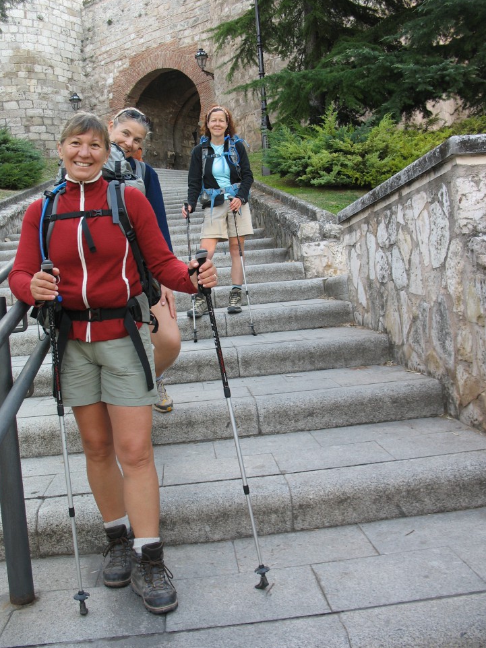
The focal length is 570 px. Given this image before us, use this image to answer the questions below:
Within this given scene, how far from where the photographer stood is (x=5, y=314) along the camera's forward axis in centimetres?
227

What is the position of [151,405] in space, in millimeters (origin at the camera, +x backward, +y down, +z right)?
(-2248, 325, -364)

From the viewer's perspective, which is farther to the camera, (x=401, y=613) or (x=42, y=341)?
(x=42, y=341)

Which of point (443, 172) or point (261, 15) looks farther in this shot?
point (261, 15)

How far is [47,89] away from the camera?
71.7 ft

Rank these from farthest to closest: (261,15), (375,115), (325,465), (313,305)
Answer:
1. (261,15)
2. (375,115)
3. (313,305)
4. (325,465)

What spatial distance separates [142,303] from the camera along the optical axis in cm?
231

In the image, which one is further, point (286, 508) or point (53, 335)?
point (286, 508)

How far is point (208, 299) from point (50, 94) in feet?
74.5

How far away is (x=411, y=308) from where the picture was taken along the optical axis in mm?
3869

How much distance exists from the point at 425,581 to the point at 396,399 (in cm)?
141

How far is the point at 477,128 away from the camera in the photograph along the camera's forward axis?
8.05m

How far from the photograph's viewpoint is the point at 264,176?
34.7 feet

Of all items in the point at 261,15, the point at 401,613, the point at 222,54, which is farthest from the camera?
the point at 222,54

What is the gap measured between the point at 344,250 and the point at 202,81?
16674mm

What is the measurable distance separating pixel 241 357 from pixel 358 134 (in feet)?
18.3

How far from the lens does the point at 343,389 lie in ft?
11.7

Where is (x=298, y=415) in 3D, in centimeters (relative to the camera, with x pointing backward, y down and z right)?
(-345, 56, 34)

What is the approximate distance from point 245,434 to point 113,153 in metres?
1.76

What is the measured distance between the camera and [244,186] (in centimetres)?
522

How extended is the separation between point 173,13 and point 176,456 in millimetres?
21013

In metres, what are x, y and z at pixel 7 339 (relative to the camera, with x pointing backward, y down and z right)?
(-2.15, 0.06, -0.89)

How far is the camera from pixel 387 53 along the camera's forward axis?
8493mm
